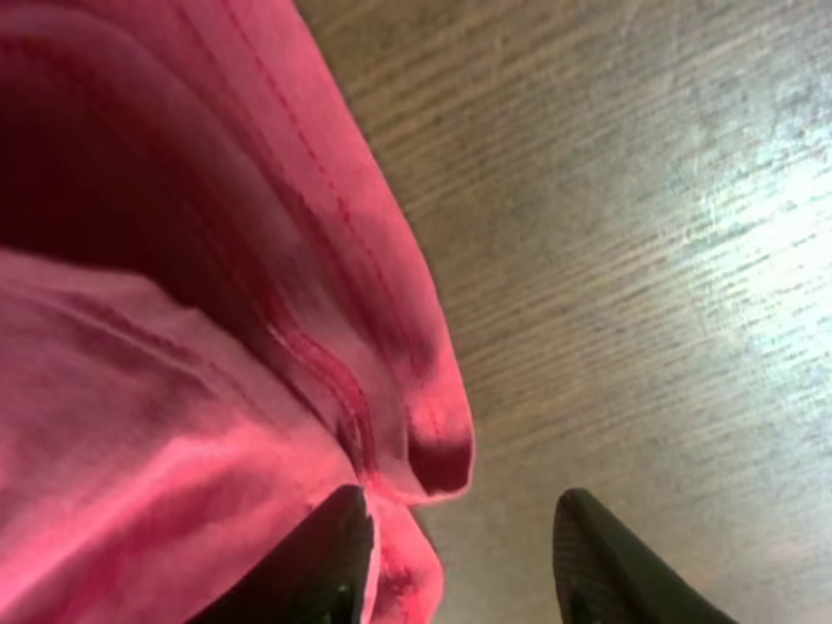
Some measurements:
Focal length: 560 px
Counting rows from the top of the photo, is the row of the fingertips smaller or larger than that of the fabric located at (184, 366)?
The row number is larger for the fingertips.
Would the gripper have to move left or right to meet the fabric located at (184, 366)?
Looks like left.
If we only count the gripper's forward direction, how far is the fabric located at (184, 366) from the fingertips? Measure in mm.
Roughly 21 millimeters.
